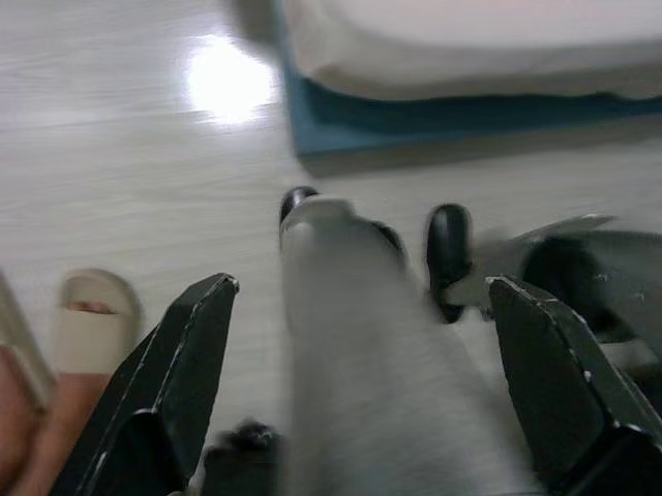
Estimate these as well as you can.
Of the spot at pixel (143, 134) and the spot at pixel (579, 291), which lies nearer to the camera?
the spot at pixel (579, 291)
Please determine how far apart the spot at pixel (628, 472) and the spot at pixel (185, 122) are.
62.6 cm
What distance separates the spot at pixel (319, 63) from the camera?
29.6 cm
